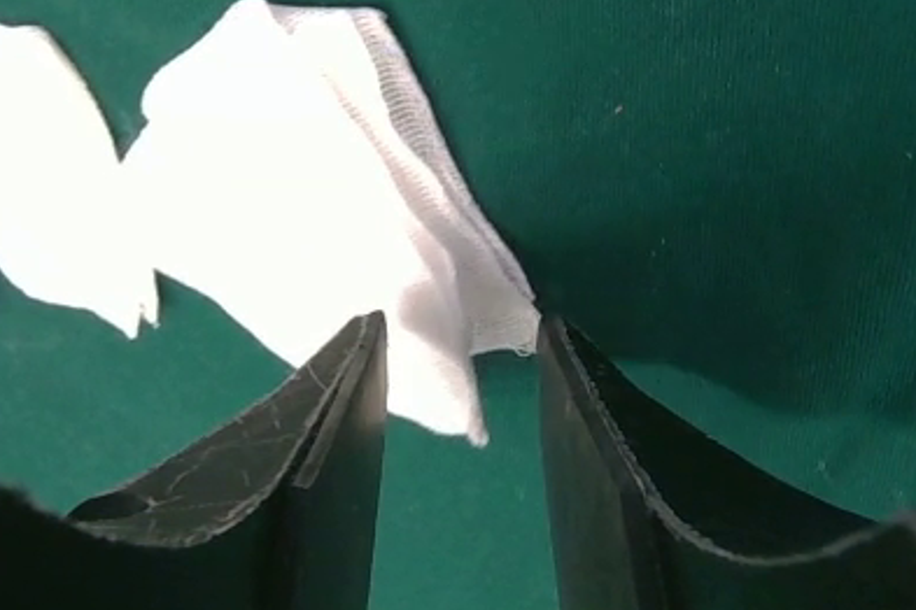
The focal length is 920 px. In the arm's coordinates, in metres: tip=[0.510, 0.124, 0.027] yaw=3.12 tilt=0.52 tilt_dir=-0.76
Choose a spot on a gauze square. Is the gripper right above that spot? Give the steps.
Gauze square: at (287, 196)
Spot straight below the gripper: (470, 321)
Gap right in the picture: about -0.033 m
Gap up in the picture: about 0.017 m
Picture right, in the arm's axes = (cos(yaw), sin(yaw)) = (cos(3.12), sin(3.12)) = (-1.000, 0.022)
Picture up, in the arm's axes = (-sin(yaw), cos(yaw)) = (-0.022, -1.000)
Move = gap right * picture right + gap up * picture up = -0.033 * (-1.000, 0.022) + 0.017 * (-0.022, -1.000) = (0.033, -0.018) m
Target = tip + move = (0.510, 0.124) + (0.033, -0.018) = (0.543, 0.106) m
Distance to move = sqrt(0.033^2 + (-0.018)^2) = 0.038 m
Lined up (within 0.02 m)? 0.038 >= 0.02, so no
